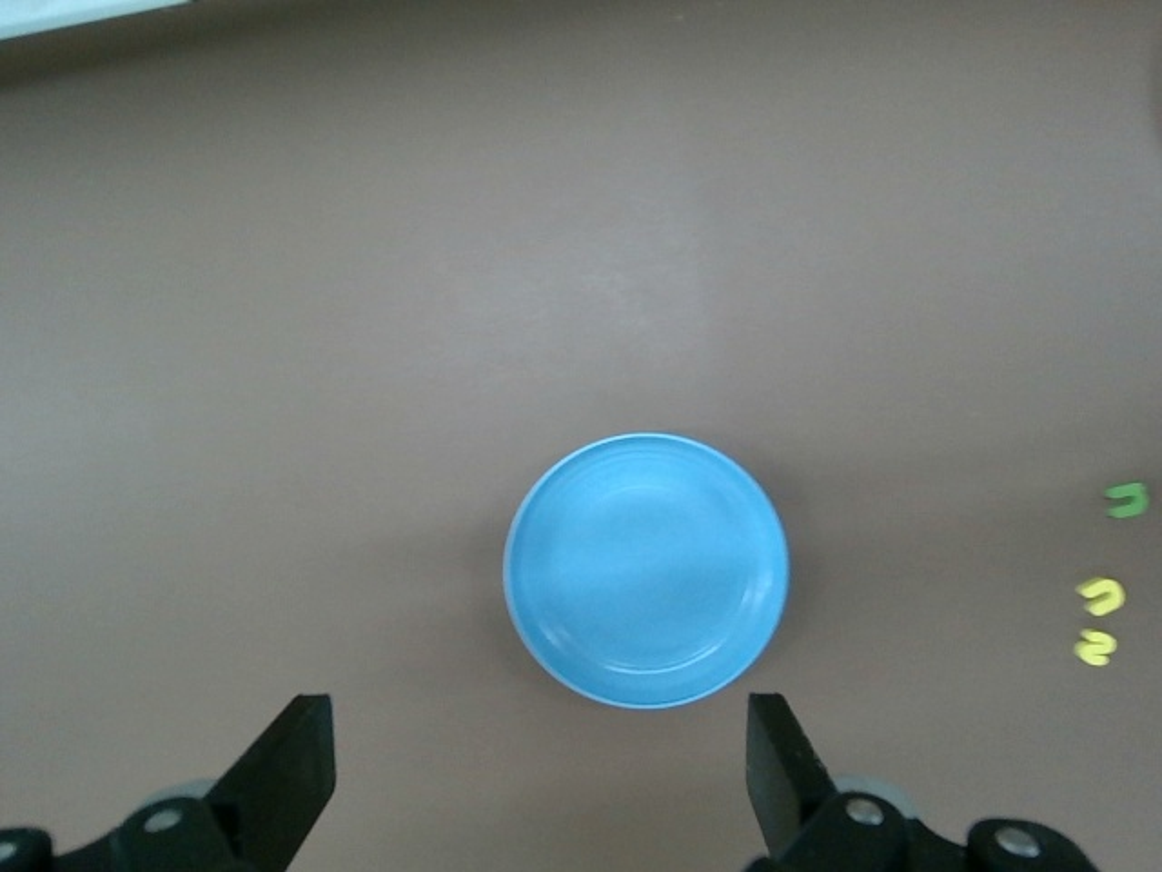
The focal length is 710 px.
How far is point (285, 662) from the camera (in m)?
0.529
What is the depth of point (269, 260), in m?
0.506
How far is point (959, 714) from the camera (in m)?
0.519
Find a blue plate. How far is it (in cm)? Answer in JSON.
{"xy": [647, 545], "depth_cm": 51.0}
